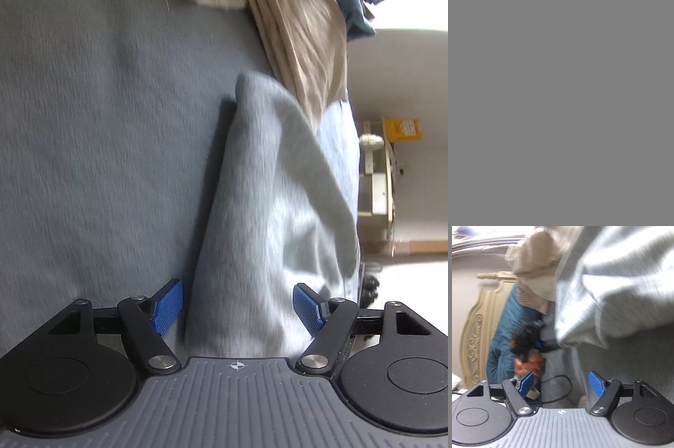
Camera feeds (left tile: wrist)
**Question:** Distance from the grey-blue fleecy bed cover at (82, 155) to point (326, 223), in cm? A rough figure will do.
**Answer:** Approximately 33 centimeters.

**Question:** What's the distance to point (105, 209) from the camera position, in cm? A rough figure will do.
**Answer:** Approximately 12 centimeters.

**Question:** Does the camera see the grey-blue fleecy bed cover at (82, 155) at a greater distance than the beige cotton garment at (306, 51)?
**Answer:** No.

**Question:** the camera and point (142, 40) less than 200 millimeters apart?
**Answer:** Yes.

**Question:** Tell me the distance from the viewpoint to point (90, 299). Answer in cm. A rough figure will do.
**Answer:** Approximately 11 centimeters.

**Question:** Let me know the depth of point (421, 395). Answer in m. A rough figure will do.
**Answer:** Approximately 0.04 meters.

